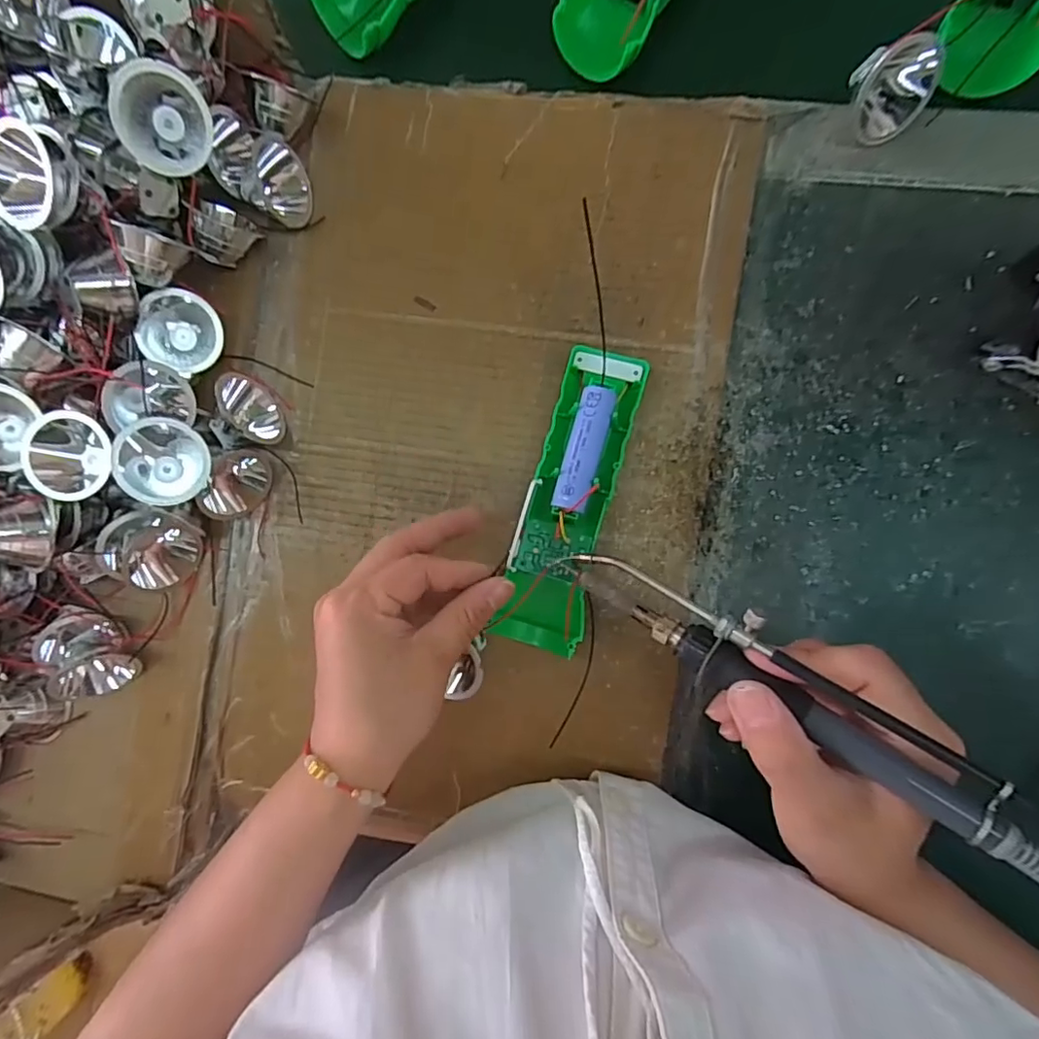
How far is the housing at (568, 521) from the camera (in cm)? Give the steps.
Opposite edges: (609, 352), (536, 648)
Actual size ~ 15.9 cm
Size in pixels = sqrt((609 - 536)**2 + (648 - 352)**2) = 305 px
Focal length ~ 570 px
Depth = focal length * actual size / size in pixels = 570 * 15.9 / 305 = 29.7 cm
